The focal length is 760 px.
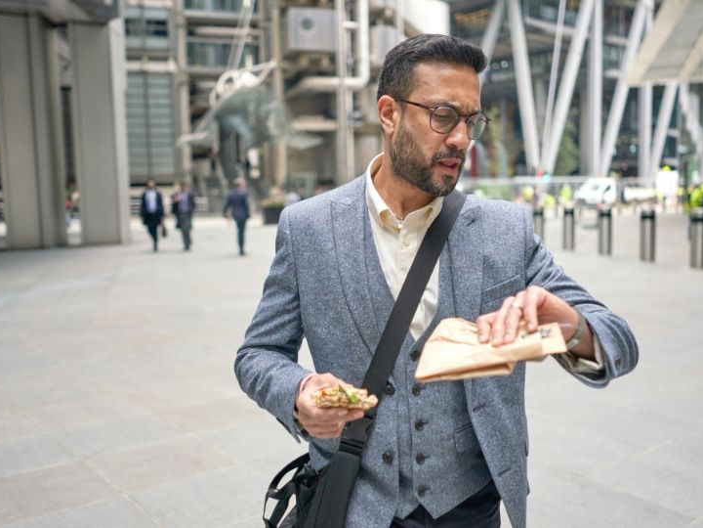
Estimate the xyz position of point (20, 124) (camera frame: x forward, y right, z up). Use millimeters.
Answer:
(18674, -7931, 3345)

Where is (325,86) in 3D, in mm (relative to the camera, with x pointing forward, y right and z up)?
(50236, -1693, 11719)

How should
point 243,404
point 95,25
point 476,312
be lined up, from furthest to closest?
point 95,25, point 243,404, point 476,312

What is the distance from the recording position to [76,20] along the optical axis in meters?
19.1

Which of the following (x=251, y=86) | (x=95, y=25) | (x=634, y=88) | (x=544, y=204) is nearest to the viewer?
(x=95, y=25)

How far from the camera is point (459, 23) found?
65.2m

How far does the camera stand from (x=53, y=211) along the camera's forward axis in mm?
19590

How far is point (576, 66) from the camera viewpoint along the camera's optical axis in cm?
5279

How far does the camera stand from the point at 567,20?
2407 inches

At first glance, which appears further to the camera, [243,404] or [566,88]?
[566,88]

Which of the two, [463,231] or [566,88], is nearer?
[463,231]

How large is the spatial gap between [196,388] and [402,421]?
4282mm

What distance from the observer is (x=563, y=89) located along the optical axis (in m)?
53.7

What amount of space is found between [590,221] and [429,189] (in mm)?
28810

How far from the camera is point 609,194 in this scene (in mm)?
36108

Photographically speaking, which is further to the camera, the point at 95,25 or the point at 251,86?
the point at 251,86

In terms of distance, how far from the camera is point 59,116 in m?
19.6

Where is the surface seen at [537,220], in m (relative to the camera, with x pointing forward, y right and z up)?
(20.30, 5.05, 1.18)

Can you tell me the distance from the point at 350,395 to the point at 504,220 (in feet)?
2.06

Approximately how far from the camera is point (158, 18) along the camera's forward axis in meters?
50.7

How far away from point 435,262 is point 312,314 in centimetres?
32

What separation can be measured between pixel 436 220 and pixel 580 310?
384 mm

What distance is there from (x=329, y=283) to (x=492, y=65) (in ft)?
235
